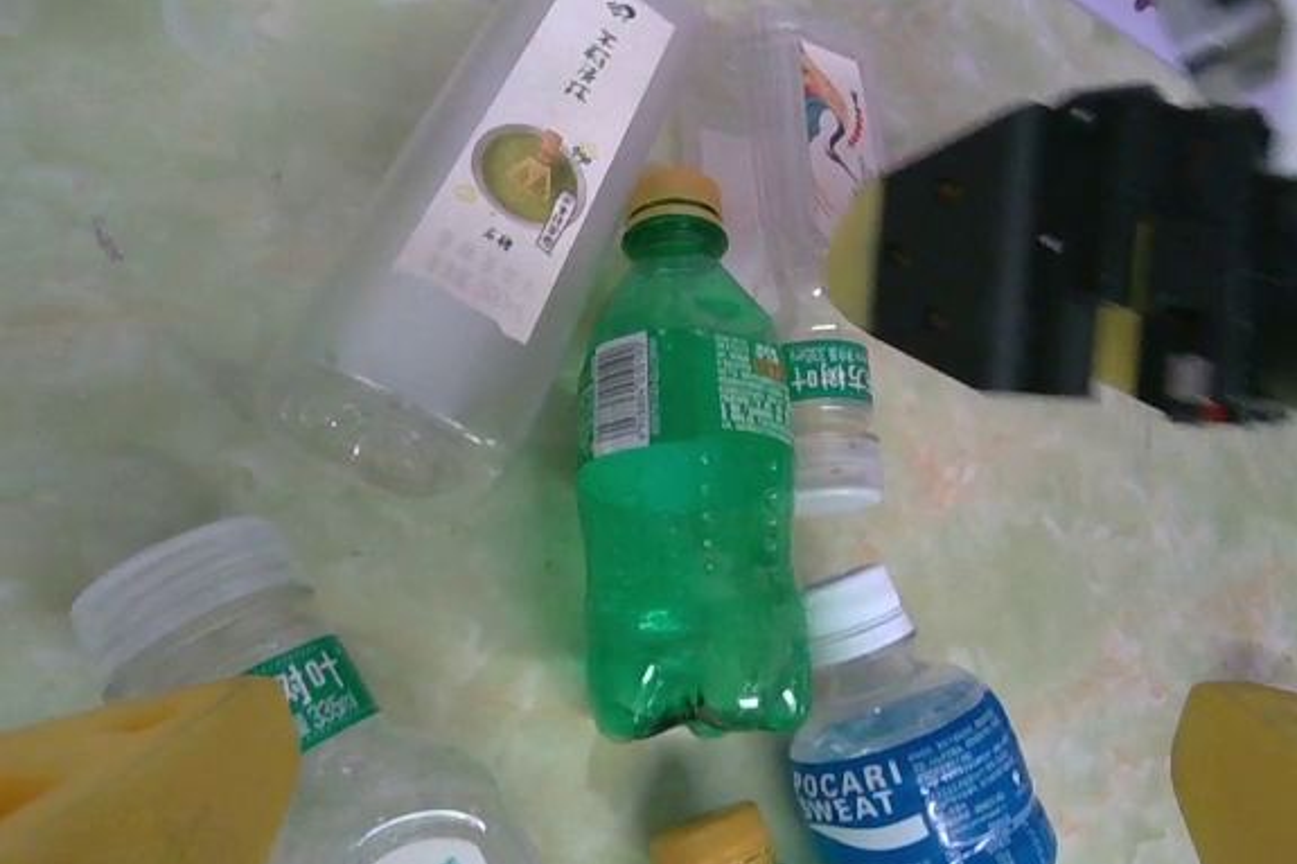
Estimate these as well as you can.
### Which is nearer to bumping into the bottom border of the picture: the green bottle near column 684, row 479 or the yellow cap near column 709, row 858?
The yellow cap

### If you spun the picture half a turn, which of the yellow cap near column 709, row 858 or the green bottle near column 684, row 479 would sit lower in the frame?
The green bottle

### Compared with the yellow cap near column 709, row 858, is the green bottle near column 684, row 479 the object that calls for a narrower grip from the robot hand?
No

### Is this statement false or true: the green bottle near column 684, row 479 is smaller than the yellow cap near column 709, row 858 in real life?
False

